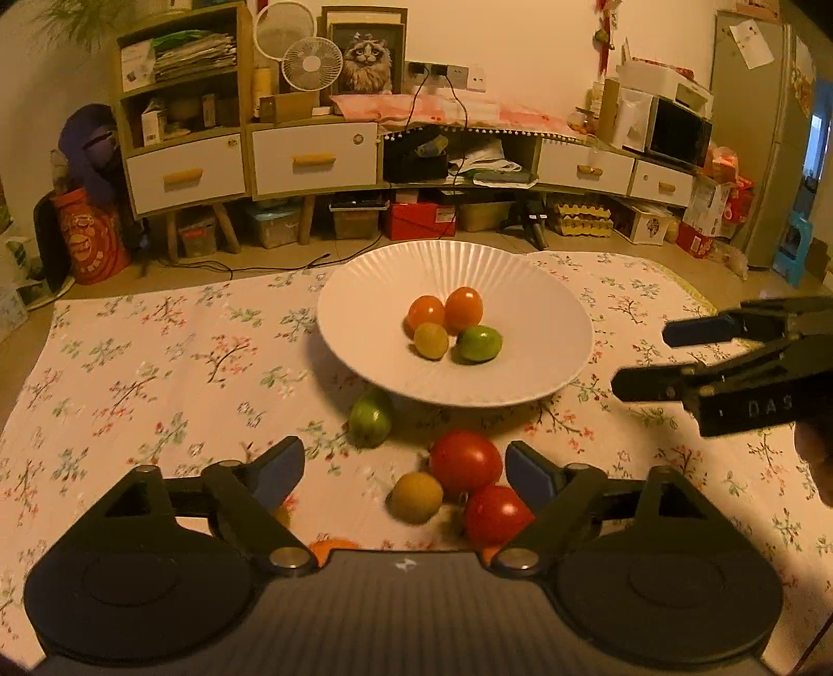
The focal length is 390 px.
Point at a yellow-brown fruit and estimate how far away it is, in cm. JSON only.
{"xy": [416, 497], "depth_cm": 19.3}
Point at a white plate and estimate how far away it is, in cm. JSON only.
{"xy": [547, 323], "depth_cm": 30.2}
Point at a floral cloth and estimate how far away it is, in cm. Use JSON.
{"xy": [155, 364], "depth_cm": 27.5}
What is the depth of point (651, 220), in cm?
135.8
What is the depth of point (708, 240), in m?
1.382
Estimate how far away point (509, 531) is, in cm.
17.1
